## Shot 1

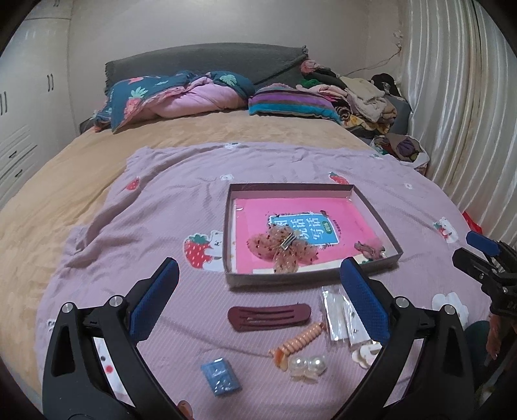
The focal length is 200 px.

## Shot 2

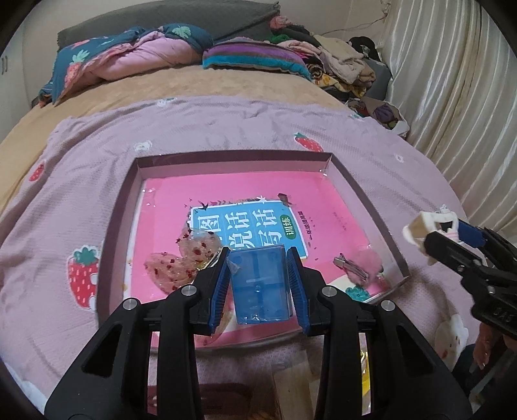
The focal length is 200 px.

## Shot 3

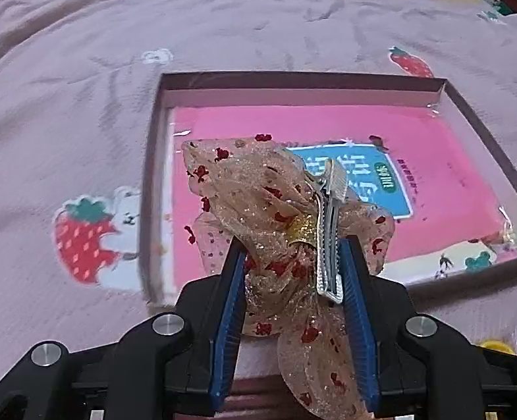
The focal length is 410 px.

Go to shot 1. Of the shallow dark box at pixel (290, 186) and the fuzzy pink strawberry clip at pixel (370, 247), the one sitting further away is the shallow dark box.
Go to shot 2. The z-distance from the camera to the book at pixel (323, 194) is 0.284 m.
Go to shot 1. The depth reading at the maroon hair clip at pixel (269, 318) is 0.227 m.
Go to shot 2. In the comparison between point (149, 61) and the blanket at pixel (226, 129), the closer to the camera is the blanket at pixel (226, 129).
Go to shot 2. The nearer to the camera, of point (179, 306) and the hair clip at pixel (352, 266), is point (179, 306).
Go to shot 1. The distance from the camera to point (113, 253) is 0.287 m.
